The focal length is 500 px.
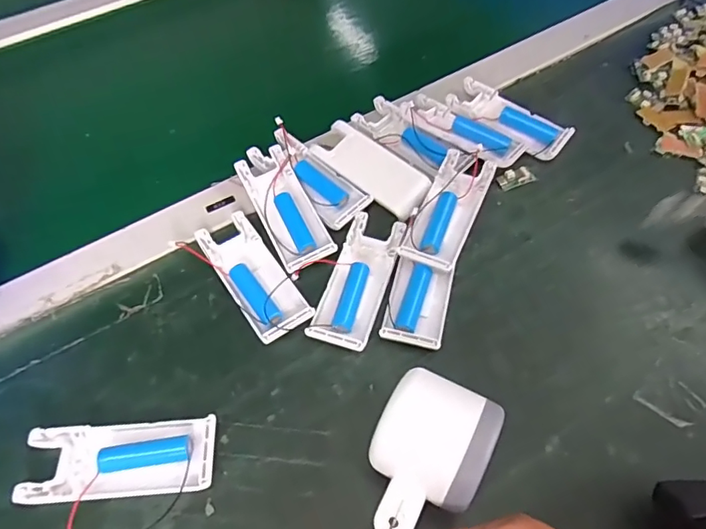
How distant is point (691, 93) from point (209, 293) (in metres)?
0.43

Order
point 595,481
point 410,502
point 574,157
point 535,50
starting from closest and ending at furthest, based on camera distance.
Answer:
point 410,502 < point 595,481 < point 574,157 < point 535,50

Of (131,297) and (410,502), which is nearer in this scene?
(410,502)

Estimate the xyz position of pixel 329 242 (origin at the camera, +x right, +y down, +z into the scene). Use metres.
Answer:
(-0.017, -0.016, 0.362)

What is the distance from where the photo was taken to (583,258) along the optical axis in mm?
364

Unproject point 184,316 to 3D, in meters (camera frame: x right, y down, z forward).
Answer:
(-0.115, 0.036, 0.343)

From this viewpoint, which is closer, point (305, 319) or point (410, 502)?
point (410, 502)

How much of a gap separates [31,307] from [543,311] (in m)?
0.35

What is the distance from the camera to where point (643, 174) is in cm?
40.1

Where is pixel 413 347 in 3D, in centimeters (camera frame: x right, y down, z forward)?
(3.9, 5.3, 32.4)

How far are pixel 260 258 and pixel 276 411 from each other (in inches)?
4.37

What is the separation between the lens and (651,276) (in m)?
0.35

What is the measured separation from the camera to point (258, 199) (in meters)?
0.39

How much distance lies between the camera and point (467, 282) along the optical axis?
1.162ft

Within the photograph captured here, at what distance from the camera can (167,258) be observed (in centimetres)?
36.4

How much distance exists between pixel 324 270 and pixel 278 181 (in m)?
0.09

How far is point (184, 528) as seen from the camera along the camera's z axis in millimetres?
271

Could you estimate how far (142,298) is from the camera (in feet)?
1.15

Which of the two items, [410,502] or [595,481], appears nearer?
[410,502]

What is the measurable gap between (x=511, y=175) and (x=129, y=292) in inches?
11.85

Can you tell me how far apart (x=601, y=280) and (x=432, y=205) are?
5.12 inches

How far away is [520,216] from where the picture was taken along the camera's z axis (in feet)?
1.27

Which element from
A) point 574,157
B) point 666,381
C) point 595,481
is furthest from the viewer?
point 574,157
